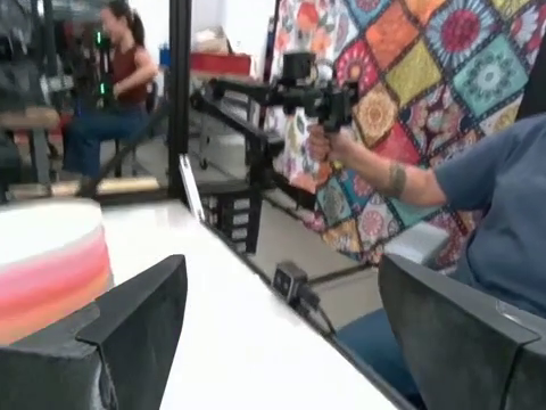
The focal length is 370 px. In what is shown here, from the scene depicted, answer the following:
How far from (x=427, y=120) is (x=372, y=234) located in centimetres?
92.9

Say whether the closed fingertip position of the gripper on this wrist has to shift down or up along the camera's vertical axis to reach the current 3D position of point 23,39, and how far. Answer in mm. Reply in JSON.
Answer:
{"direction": "up", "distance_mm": 272}

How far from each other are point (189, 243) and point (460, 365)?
2.149 feet

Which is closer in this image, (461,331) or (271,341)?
(461,331)

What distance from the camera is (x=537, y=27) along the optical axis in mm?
1931

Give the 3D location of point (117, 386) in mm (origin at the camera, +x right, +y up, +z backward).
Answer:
(-27, -32, -62)

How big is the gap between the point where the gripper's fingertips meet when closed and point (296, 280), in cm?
43.5

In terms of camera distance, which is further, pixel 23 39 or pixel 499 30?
pixel 499 30

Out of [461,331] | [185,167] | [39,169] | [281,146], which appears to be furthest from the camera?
[39,169]

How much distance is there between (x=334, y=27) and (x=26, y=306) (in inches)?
118.65

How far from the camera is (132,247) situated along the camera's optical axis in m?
0.65

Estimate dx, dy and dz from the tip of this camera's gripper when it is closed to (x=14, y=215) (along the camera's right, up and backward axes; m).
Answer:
(-0.256, 0.010, -0.232)

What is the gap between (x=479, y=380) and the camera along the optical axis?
2.71 inches

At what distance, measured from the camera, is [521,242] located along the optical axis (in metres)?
0.68

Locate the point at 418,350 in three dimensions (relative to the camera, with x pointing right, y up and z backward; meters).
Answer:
(0.034, -0.034, -0.088)

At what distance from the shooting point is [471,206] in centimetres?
82.2

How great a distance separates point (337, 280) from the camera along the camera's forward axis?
2.50m

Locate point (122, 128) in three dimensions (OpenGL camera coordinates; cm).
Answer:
(-99.9, 50.7, -237.7)

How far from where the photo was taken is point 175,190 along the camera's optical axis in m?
0.88

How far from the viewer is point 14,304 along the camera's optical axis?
0.28 metres

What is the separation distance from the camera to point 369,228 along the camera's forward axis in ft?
9.66

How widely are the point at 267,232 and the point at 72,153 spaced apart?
158.7 centimetres

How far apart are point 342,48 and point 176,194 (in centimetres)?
238.6

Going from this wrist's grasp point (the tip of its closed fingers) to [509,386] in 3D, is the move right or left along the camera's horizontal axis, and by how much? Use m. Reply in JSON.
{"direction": "right", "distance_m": 0.036}

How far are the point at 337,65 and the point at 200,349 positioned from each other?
284.0cm

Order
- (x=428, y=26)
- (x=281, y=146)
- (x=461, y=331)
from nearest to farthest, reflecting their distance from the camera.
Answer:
1. (x=461, y=331)
2. (x=281, y=146)
3. (x=428, y=26)

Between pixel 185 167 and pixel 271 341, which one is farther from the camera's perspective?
pixel 185 167
